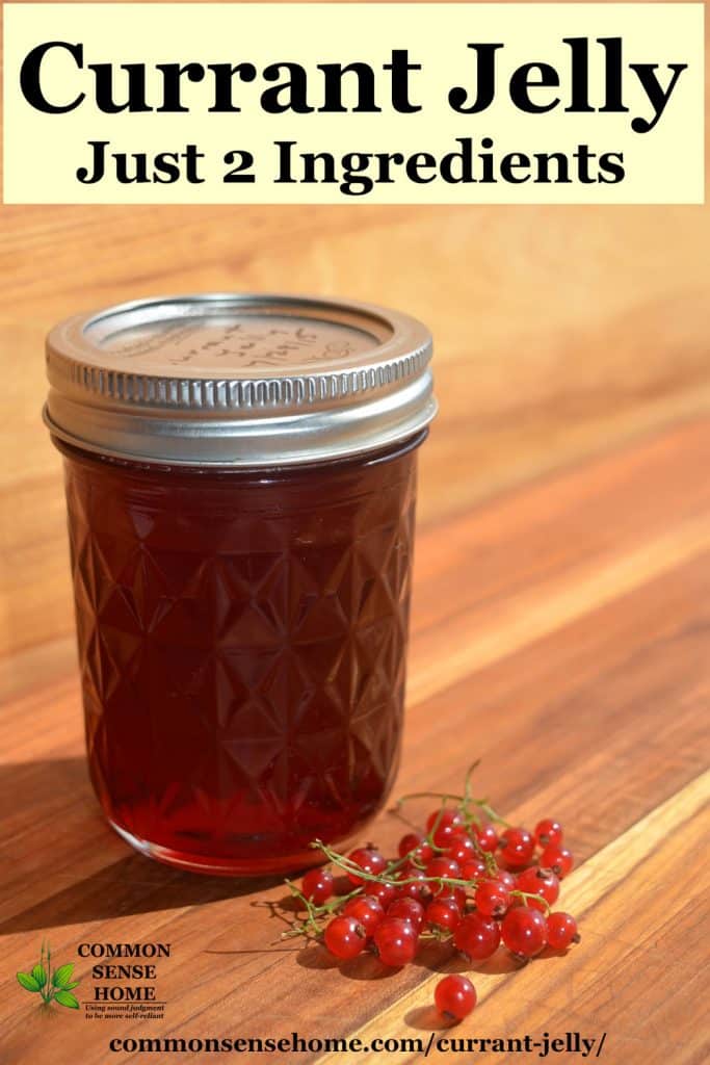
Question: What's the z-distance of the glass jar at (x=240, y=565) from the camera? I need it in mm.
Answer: 362 millimetres

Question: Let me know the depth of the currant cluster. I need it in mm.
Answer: 379 millimetres

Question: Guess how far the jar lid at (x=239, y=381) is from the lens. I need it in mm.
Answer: 349 millimetres

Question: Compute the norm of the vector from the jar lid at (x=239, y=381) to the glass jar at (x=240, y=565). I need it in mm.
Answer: 34 millimetres

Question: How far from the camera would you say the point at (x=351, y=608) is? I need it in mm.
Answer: 377 millimetres

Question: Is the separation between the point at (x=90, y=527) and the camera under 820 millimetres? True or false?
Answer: true

